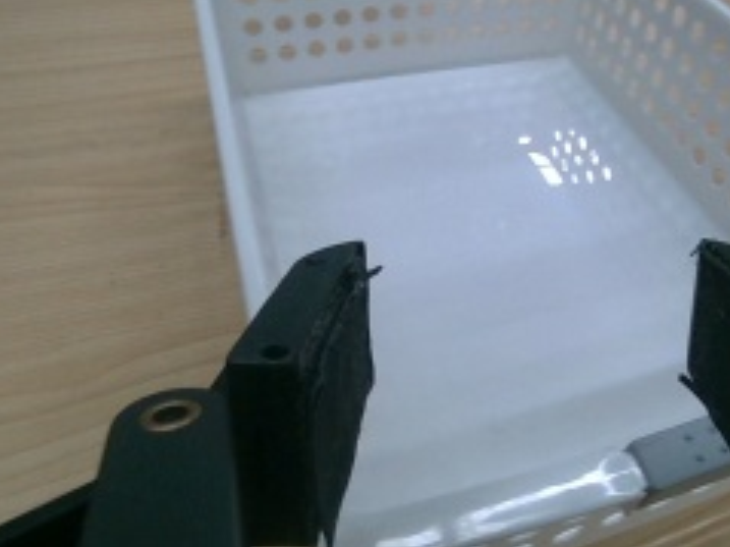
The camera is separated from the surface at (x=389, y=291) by 26.3 cm.
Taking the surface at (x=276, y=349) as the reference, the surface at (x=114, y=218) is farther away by 22.3 cm.
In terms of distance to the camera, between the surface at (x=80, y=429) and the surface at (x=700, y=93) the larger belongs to the surface at (x=700, y=93).
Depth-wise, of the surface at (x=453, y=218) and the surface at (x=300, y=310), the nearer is the surface at (x=300, y=310).
